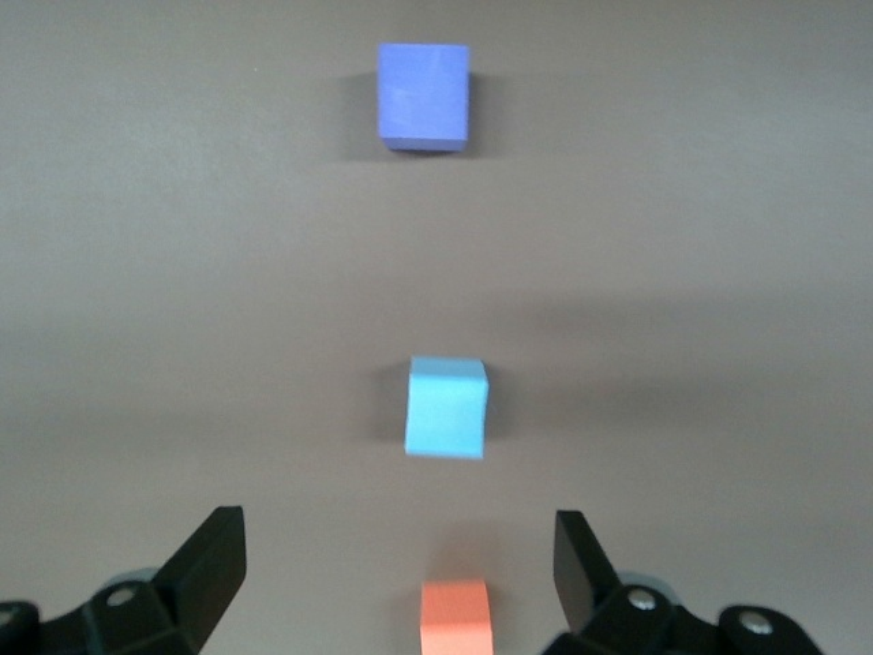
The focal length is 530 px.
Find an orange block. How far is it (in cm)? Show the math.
Pixel: (456, 614)
Endpoints: (422, 617), (489, 617)
Apparent size = 489 − 422 = 67 px
True size ≈ 5.8 cm
Distance = focal length × true size / apparent size = 530 × 5.8 / 67 = 45.9 cm
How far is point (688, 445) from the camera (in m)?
0.471
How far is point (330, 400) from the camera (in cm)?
45.6
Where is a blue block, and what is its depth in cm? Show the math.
Pixel: (423, 75)
Endpoints: (378, 97), (468, 97)
Apparent size = 468 − 378 = 90 px
True size ≈ 6.0 cm
Distance = focal length × true size / apparent size = 530 × 6.0 / 90 = 35.3 cm
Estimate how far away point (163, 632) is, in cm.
9.3
